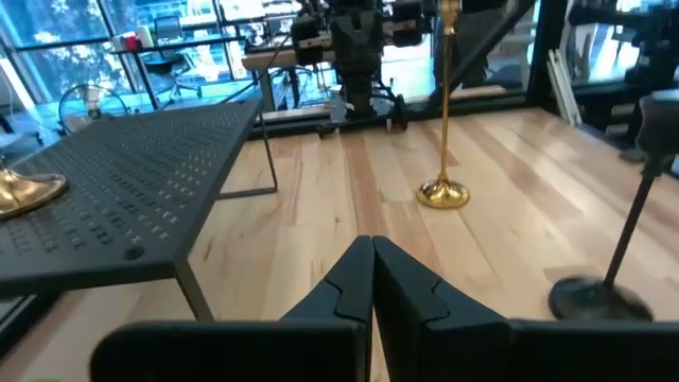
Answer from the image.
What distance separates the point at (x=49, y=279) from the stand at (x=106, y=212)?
2.5 inches

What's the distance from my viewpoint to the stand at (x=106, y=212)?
9.1 inches

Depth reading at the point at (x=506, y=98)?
28.2 inches

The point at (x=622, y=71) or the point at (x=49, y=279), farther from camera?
The point at (x=622, y=71)

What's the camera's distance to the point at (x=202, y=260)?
15.6 inches

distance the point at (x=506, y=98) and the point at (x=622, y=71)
11.2 inches

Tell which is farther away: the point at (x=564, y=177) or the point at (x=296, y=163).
The point at (x=296, y=163)

